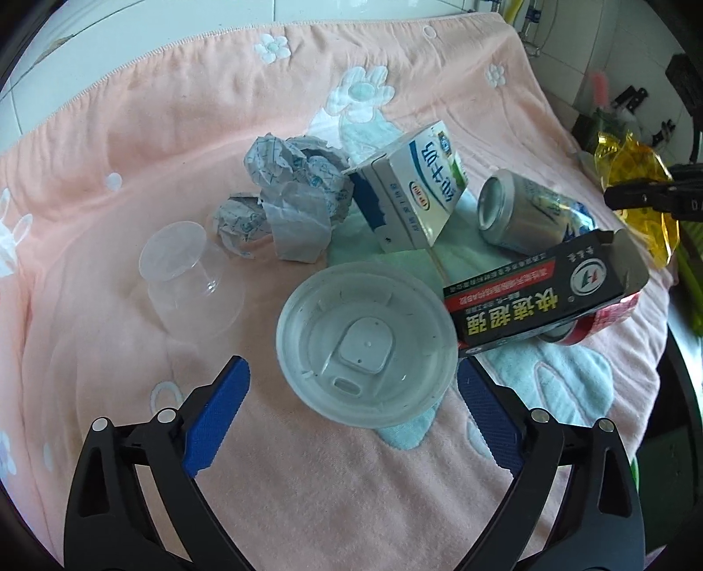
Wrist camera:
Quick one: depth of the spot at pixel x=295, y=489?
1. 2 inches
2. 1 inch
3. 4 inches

3. 4 inches

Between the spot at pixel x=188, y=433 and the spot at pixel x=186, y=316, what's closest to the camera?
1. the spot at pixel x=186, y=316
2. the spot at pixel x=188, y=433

2. the spot at pixel x=188, y=433

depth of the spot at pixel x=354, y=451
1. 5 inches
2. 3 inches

1. 5 inches

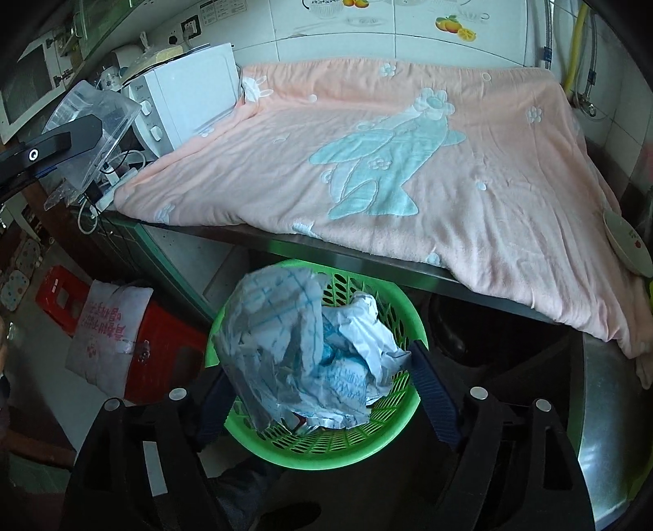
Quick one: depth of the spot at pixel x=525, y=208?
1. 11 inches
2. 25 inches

1. 11 inches

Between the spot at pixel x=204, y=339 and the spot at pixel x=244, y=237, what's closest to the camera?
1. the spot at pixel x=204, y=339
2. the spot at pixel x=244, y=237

2. the spot at pixel x=244, y=237

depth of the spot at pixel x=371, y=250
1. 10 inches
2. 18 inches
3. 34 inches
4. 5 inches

1. 10 inches

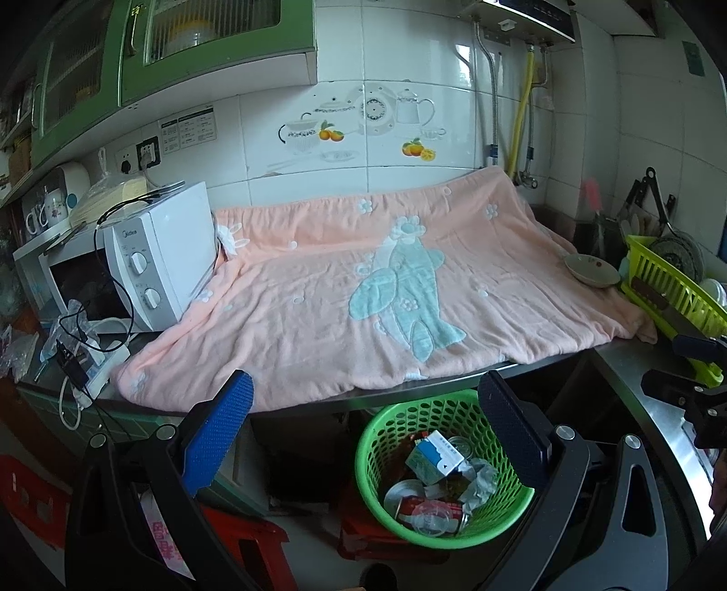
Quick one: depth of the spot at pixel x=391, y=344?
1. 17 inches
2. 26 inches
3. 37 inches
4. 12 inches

1. 17 inches

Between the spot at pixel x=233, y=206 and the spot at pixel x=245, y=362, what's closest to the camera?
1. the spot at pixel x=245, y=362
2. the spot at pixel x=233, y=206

1. the spot at pixel x=245, y=362

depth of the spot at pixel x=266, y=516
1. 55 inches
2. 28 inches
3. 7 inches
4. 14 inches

2. 28 inches

